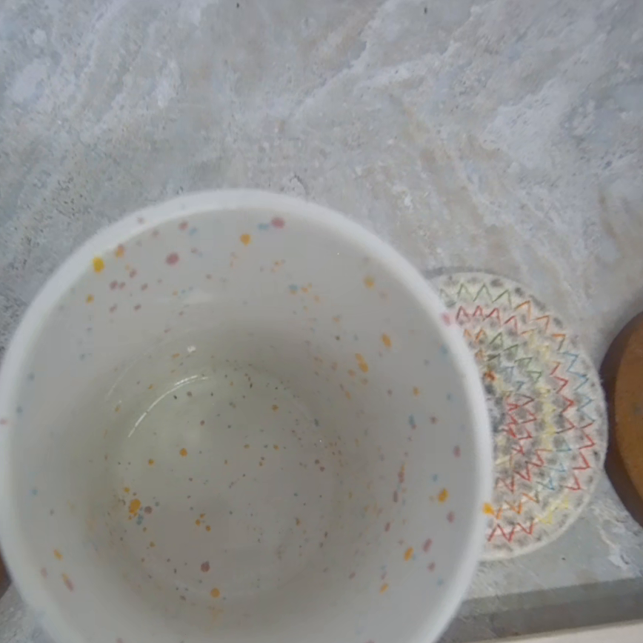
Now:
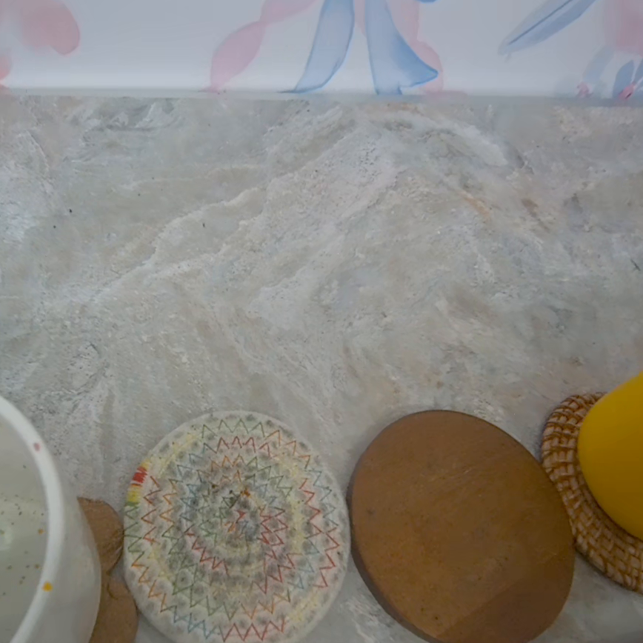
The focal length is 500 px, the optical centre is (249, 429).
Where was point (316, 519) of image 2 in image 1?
[569, 412]
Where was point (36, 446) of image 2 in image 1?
[437, 323]
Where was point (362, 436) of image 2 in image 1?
[616, 314]
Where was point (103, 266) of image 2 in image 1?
[302, 67]
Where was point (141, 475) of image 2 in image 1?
hidden
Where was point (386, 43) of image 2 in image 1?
out of view
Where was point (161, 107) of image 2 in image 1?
out of view
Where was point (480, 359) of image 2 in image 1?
out of view
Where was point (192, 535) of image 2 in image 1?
hidden
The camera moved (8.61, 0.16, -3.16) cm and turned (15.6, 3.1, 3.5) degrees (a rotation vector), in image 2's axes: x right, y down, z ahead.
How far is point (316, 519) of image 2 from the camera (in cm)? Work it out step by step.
Same point in image 1: (569, 412)
Lens distortion: small
Corrected for the turn = (569, 412) rotated by (-15.6, -3.1, -3.5) degrees = (541, 530)
Disparity in x = 541 − 316 = 225 px
Pixels from centre = 541 − 249 = 292 px
Depth = (focal length × move right − pixels from centre × move ahead) ÷ disparity = (500 × 8.61 − 292 × (-3.16)) ÷ 225 = (4305 − (-922.72)) ÷ 225 = 5227.72 ÷ 225 = 23.2 cm
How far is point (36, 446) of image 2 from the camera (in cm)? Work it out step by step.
Same point in image 1: (437, 323)
Lens distortion: small, but non-square pixels can throw off triangulation
Estimated depth ≈ 13.1 cm
